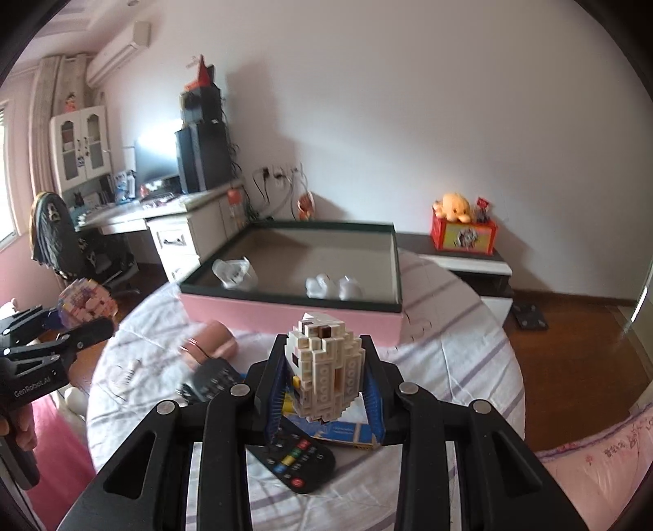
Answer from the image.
<question>How far are the black remote at (298, 462) and point (431, 188) from each other in cm?</question>
<answer>134.5cm</answer>
<question>How far apart, point to point, are point (428, 353) and the cream brick egg at (327, 368) in cm?</question>
<answer>20.0cm</answer>
<question>Say which is more distant from the camera: the black remote at (298, 462) or the cream brick egg at (327, 368).</question>
<answer>the black remote</answer>
<question>Say how much deeper point (347, 98) sits than point (428, 353). Report lengths in cm.</question>
<answer>79.1cm</answer>
<question>What depth would a depth sensor at the camera report for point (490, 158) in cm?</question>
<answer>100.6cm</answer>
<question>depth of point (431, 188)
Report lengths in cm.</question>
<answer>118.3cm</answer>
<question>What distance is point (418, 425) from the camera at in cm?</question>
<answer>5.7cm</answer>
<question>So how far away from us is point (276, 270) in this picture in cm?</question>
<answer>41.2cm</answer>
